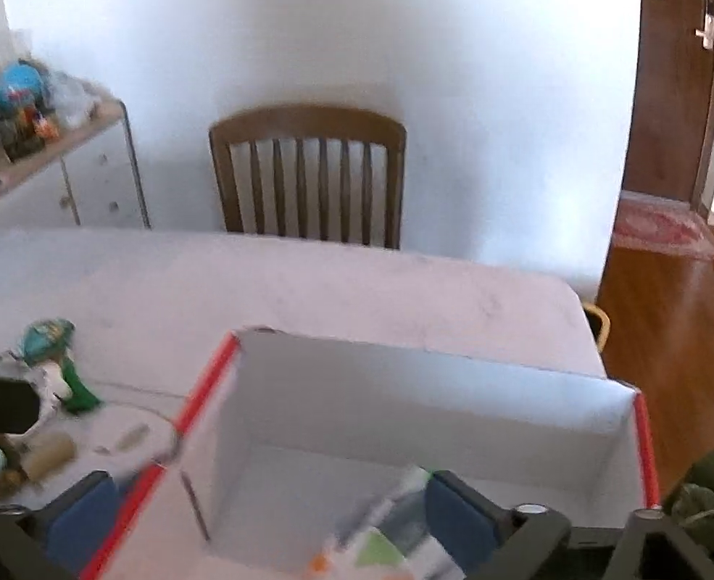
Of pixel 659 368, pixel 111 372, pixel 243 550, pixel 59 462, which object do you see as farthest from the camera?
pixel 659 368

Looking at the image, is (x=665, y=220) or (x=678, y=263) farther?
(x=665, y=220)

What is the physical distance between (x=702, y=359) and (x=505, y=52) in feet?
4.128

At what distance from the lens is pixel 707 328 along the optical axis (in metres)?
1.771

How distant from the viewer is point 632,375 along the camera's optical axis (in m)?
1.566

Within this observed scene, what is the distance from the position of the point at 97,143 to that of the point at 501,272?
103.5 cm

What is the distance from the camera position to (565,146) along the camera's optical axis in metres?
1.201

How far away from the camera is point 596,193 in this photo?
1.245m

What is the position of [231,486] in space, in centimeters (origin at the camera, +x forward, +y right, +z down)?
(36.7, -8.9, 14.1)

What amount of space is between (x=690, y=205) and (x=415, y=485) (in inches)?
119.60

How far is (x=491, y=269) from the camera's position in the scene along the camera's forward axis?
2.063ft

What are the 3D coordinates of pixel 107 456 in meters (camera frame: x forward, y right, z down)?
(0.390, -0.200, 0.133)

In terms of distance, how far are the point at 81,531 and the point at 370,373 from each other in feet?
0.878

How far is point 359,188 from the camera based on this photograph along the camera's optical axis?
1.246 m

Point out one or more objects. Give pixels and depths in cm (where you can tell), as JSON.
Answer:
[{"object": "table", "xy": [277, 286], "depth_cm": 60.0}, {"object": "box", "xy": [430, 402], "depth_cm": 35.4}, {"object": "white packet", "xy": [370, 561], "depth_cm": 27.7}, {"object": "chair", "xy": [304, 170], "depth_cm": 125.4}, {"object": "toys", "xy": [45, 388]}]

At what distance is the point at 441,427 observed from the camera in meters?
0.362

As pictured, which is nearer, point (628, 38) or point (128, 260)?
point (128, 260)

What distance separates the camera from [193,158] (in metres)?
1.370
